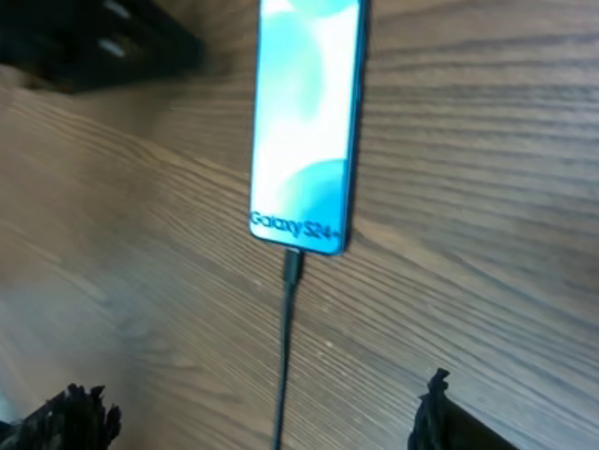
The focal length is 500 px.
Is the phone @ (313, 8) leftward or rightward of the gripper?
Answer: right
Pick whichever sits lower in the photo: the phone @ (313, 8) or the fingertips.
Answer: the fingertips
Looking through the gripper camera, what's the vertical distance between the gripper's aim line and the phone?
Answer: up 7.2 cm
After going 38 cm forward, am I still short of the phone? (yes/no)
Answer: no
